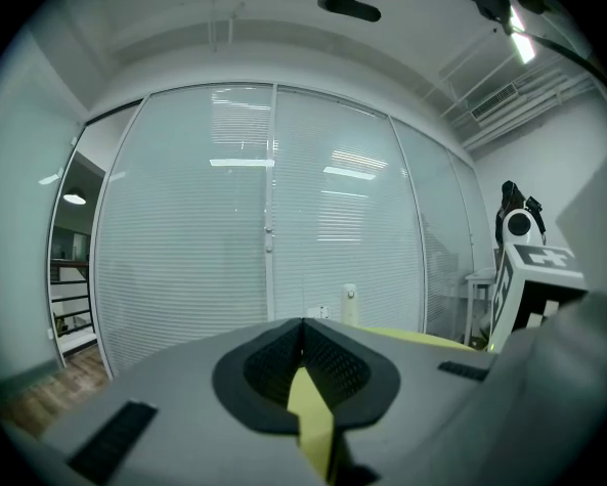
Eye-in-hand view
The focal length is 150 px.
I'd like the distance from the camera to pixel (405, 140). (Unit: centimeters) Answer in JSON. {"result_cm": 101.2}
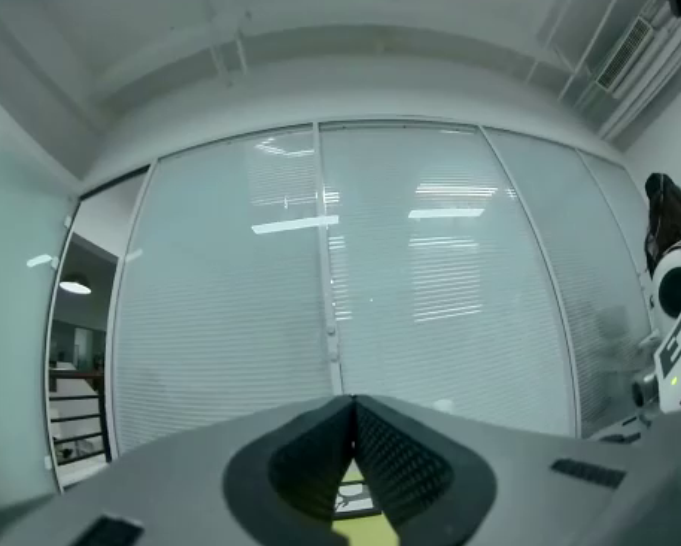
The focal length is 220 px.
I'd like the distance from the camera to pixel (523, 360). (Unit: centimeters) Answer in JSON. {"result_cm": 65.5}
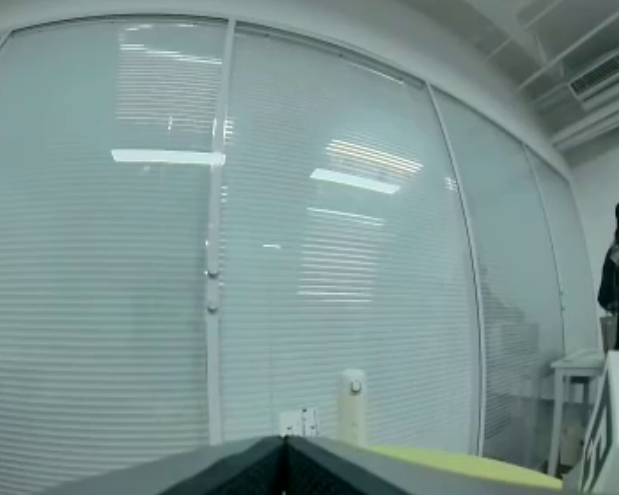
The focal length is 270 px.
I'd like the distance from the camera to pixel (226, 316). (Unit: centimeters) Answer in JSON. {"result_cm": 62.5}
